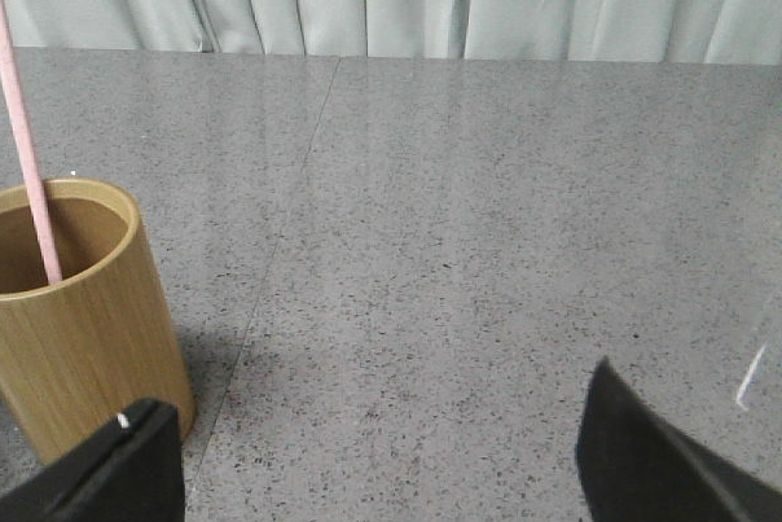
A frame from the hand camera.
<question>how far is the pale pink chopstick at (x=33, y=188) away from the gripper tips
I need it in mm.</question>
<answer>~230 mm</answer>
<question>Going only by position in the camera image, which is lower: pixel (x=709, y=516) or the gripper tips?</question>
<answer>pixel (x=709, y=516)</answer>
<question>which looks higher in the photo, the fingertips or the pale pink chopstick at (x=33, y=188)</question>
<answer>the pale pink chopstick at (x=33, y=188)</answer>
